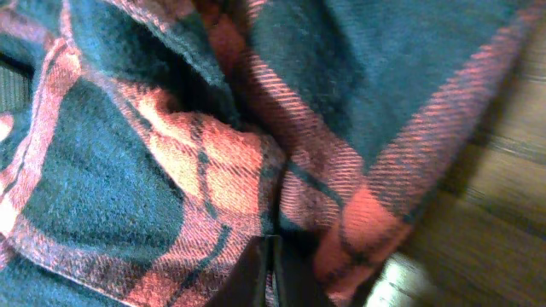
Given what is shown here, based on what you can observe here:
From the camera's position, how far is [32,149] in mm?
133

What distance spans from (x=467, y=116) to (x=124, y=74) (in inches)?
4.47

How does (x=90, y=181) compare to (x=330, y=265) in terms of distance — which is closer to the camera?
(x=330, y=265)

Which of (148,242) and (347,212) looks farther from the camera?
(148,242)

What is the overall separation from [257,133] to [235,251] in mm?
43

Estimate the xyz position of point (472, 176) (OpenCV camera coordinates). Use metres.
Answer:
(0.051, 0.006, 0.069)

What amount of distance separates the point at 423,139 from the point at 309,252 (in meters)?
0.048

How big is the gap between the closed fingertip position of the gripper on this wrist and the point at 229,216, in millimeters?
19

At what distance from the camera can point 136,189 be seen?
114mm

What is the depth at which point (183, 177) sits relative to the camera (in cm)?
10.0

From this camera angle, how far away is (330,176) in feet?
0.291

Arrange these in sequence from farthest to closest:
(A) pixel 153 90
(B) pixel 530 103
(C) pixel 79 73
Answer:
(C) pixel 79 73, (A) pixel 153 90, (B) pixel 530 103

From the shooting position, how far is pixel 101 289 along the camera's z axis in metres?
0.112

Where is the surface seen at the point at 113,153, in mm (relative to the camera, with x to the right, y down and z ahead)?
(-68, 1, 118)

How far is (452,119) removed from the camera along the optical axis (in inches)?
2.82

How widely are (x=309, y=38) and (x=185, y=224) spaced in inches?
3.19

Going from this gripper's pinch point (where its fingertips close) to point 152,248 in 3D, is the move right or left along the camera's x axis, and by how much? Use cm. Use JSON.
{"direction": "left", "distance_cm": 4.8}

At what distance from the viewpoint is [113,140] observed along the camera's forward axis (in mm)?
119

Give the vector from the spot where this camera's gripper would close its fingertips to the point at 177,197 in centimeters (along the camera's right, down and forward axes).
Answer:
(-3.6, -1.7, 1.3)

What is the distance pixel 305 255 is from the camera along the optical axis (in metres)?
0.090

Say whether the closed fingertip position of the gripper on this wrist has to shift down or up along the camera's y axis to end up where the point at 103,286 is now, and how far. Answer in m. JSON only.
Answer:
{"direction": "down", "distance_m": 0.020}

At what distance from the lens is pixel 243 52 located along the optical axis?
99 millimetres

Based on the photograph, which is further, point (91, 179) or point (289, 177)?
point (91, 179)

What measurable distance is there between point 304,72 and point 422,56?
34mm

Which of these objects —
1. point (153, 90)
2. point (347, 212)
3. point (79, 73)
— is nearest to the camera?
point (347, 212)

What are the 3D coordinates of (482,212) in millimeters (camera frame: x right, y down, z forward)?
(51, 15, 67)
